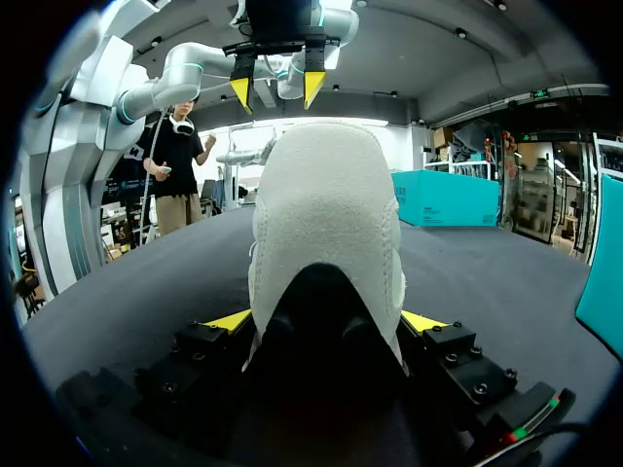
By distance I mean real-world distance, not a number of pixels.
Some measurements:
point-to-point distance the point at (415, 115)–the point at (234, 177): 482cm
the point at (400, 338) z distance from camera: 9cm
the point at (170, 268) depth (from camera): 23cm
